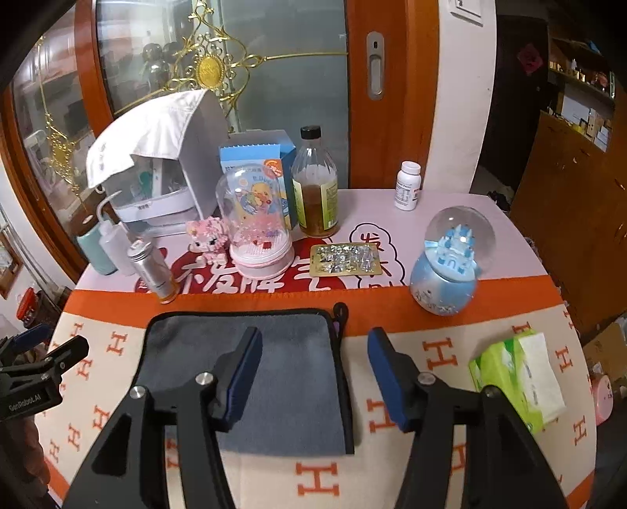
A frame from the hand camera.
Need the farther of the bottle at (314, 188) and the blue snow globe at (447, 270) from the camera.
bottle
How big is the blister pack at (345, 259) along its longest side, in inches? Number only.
4.6
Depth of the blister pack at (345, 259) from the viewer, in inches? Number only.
15.6
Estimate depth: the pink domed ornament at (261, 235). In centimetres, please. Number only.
36.4
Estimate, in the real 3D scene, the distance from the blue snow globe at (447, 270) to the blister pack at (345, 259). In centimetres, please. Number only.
17.1
